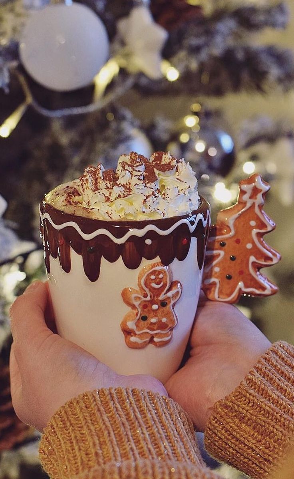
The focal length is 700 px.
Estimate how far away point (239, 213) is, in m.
0.45
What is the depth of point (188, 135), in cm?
68.3
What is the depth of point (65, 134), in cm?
65.0
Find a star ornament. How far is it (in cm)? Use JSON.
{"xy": [142, 42], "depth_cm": 61.4}
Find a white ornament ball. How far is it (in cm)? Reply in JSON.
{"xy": [64, 46], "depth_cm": 56.0}
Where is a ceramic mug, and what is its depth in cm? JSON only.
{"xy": [126, 286], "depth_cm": 39.9}
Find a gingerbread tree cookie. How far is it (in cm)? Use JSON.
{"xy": [240, 247], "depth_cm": 45.9}
